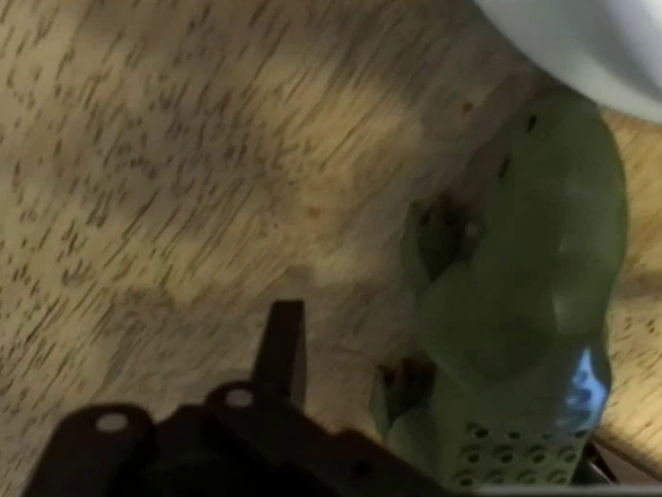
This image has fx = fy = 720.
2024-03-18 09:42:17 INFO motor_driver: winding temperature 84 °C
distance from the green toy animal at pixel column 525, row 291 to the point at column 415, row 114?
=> Around 0.055 metres
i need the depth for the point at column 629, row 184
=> Around 0.199 metres
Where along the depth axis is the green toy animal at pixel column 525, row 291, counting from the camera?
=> Around 0.155 metres
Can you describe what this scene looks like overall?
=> A green toy animal, possibly a crocodile, lies on a wooden surface with dark grain flecks. Part of a smooth, pale rounded object shows in the top right corner, and dark gripper parts reach in from the bottom.
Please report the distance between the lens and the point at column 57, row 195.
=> Around 0.181 metres
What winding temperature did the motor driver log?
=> 84 °C
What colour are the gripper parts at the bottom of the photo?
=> Black or very dark brown
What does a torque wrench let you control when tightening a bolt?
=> It lets you control how much torque is applied to the bolt.
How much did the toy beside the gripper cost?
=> The photo can't show what the toy cost, so I can't tell.
